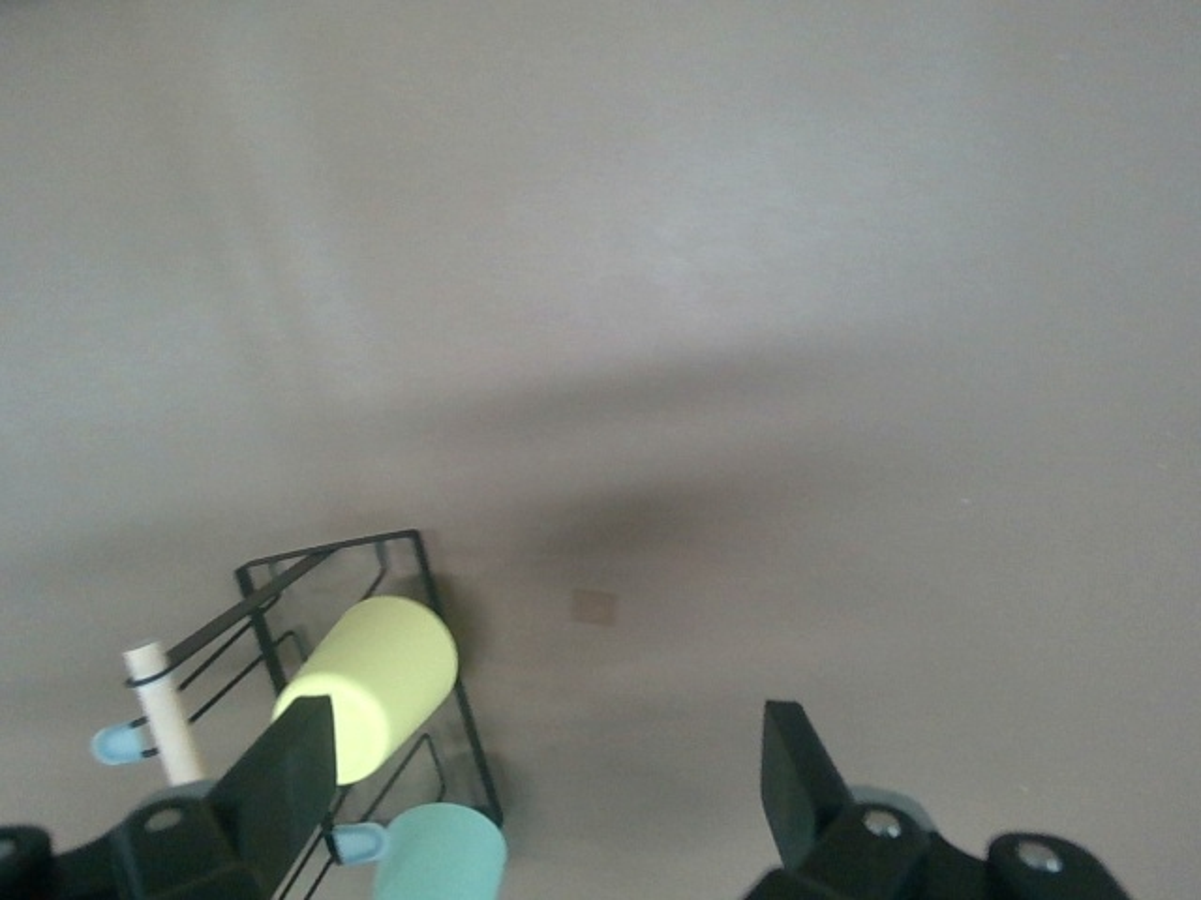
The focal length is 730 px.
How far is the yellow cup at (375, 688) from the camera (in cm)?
38.2
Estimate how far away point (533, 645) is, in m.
0.483
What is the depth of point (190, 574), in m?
0.499
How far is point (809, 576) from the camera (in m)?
0.453
